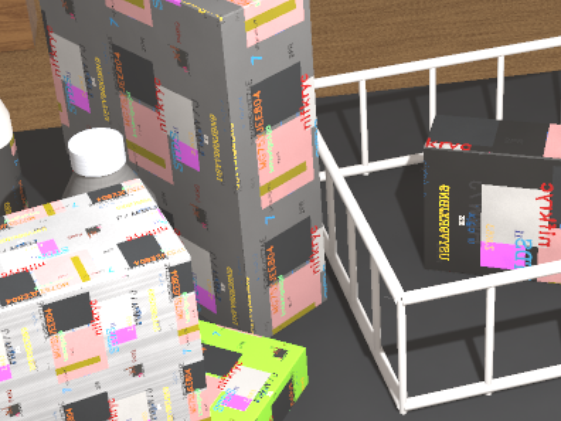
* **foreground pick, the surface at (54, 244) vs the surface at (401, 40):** the surface at (54, 244)
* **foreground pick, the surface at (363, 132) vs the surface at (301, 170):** the surface at (301, 170)
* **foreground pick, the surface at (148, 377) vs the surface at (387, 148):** the surface at (148, 377)
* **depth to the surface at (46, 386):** 538 mm
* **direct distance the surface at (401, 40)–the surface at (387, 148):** 2021 mm
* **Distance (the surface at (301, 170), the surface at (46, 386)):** 268 mm
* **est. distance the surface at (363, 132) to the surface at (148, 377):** 405 mm
